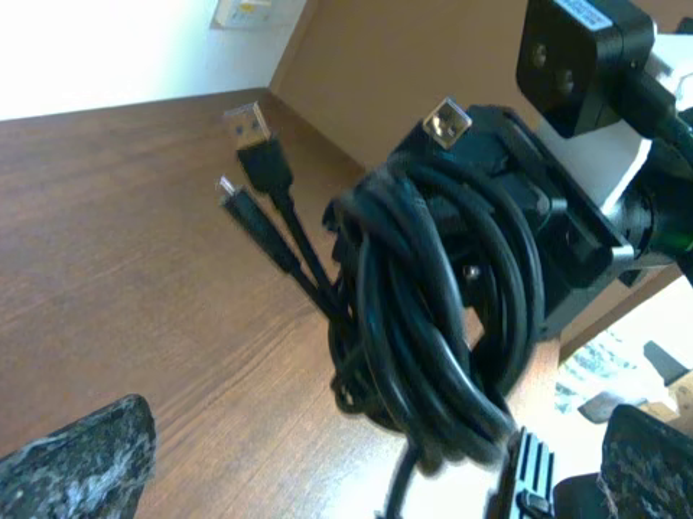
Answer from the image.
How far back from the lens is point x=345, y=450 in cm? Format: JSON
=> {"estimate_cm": 49.3}
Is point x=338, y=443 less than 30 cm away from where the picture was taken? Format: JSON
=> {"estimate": false}
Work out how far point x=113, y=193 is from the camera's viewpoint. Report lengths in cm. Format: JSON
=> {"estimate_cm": 59.0}
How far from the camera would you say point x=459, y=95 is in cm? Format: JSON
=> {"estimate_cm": 84.2}
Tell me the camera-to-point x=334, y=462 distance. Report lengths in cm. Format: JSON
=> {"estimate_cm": 47.8}
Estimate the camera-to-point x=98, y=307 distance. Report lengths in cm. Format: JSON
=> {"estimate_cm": 47.6}
